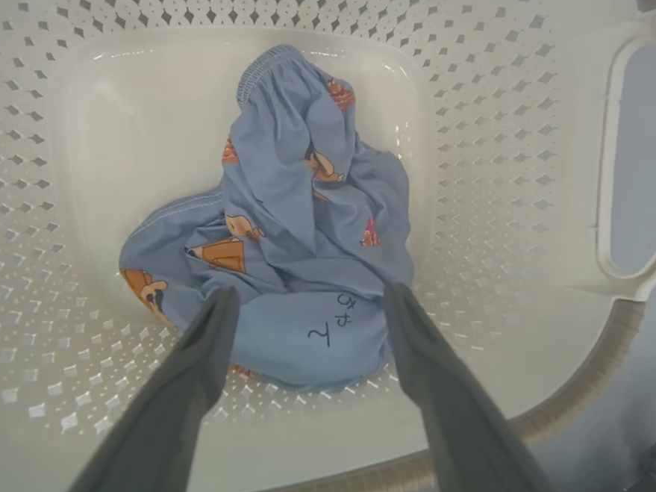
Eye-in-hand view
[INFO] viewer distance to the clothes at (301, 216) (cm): 22.1
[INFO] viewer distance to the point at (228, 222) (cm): 23.4
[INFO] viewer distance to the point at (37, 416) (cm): 16.1
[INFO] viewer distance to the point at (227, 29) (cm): 20.3
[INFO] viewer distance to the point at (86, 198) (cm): 22.2
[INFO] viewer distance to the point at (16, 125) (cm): 19.6
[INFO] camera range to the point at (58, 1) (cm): 15.6
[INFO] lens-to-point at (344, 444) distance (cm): 15.3
